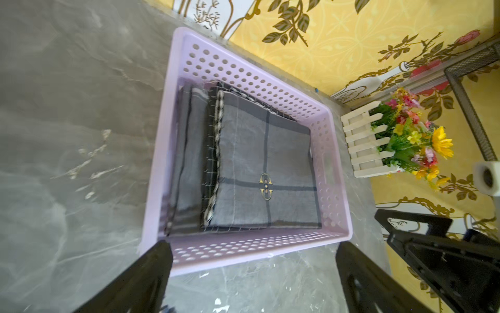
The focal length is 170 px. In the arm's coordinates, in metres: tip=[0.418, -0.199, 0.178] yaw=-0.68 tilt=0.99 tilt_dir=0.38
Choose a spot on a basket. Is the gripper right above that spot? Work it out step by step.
Basket: at (243, 252)
Spot straight below the gripper: (176, 234)
Offset right in the image: about 0.061 m
Offset up in the image: about -0.017 m
Image right, in the arm's axes = (cos(yaw), sin(yaw)) = (cos(-0.68), sin(-0.68)) = (0.778, -0.629)
Image up, in the arm's axes = (-sin(yaw), cos(yaw)) = (0.629, 0.778)
Move = offset right * image right + offset up * image up = 0.061 * (0.778, -0.629) + (-0.017) * (0.629, 0.778) = (0.037, -0.052) m
New position = tip + move = (0.418, -0.199) + (0.037, -0.052) = (0.455, -0.251) m
Distance to move = sqrt(0.037^2 + (-0.052)^2) = 0.064 m
Lined up (within 0.02 m)? 0.064 >= 0.02, so no
